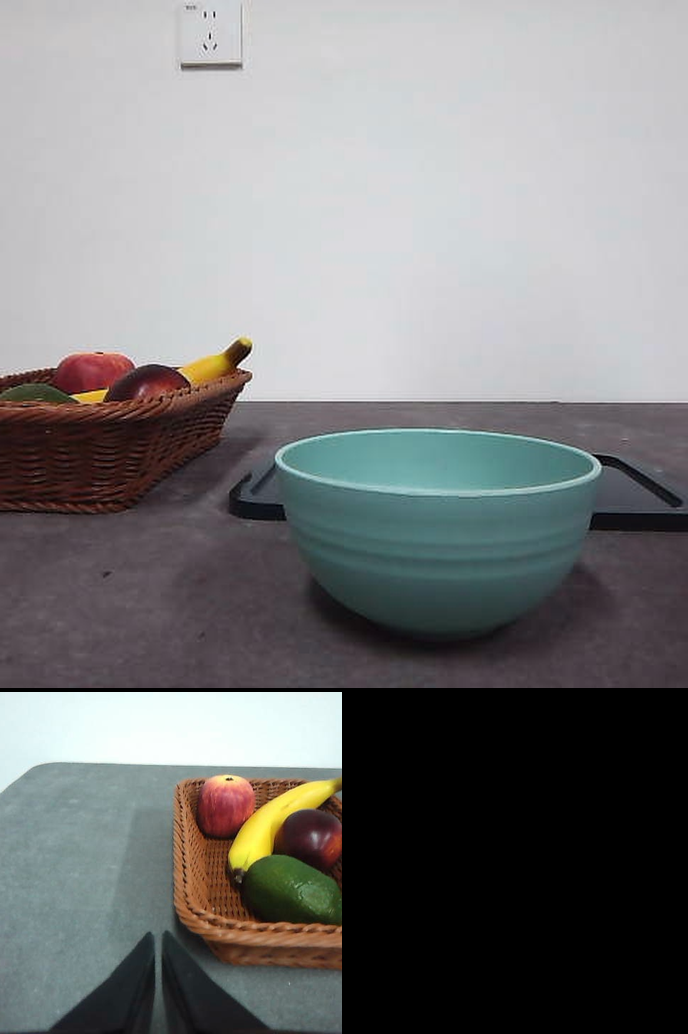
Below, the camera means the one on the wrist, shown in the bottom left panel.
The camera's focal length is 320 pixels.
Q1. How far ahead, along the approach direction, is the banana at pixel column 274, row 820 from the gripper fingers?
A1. roughly 0.248 m

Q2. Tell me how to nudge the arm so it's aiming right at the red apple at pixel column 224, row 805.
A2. right: 0.076 m; up: 0.002 m

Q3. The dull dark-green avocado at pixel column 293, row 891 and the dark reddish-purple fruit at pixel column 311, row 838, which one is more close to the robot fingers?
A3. the dull dark-green avocado

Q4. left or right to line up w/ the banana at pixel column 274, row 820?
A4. right

